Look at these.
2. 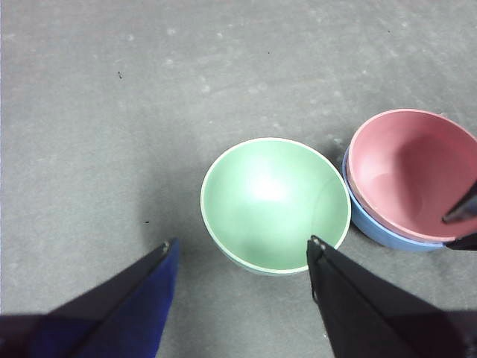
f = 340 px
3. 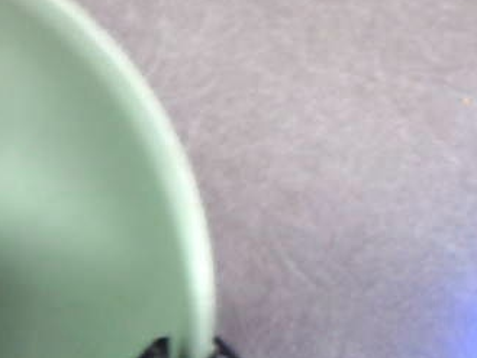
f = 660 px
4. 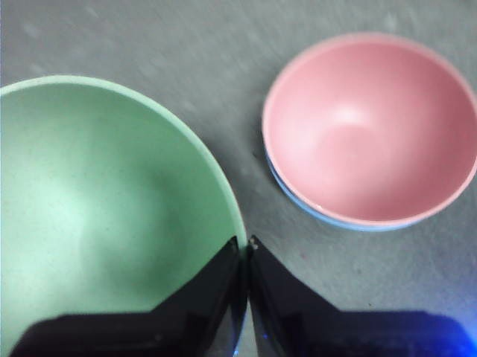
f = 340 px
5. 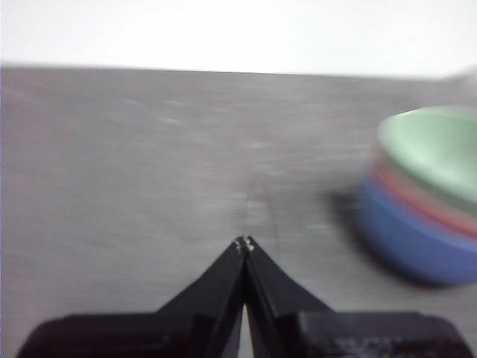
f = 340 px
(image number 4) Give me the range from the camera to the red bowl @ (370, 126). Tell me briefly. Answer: Its depth is about 12.9 in.
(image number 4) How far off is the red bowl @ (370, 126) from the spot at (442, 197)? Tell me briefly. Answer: About 4.4 in.
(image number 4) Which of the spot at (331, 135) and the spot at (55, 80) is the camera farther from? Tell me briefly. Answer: The spot at (331, 135) is farther.
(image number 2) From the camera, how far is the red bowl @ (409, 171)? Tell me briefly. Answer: 16.7 in, roughly.
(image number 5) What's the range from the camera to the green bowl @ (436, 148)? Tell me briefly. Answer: Its depth is about 13.6 in.
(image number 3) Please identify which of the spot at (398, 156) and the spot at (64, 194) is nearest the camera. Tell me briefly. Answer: The spot at (64, 194), it seems.
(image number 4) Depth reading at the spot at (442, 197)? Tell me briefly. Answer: About 9.4 in.
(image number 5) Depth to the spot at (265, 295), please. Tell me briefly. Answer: Roughly 3.4 in from the viewpoint.
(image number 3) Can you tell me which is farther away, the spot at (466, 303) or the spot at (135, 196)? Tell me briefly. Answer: My answer is the spot at (466, 303).
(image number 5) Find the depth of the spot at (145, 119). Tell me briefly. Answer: Somewhere near 20.0 in.
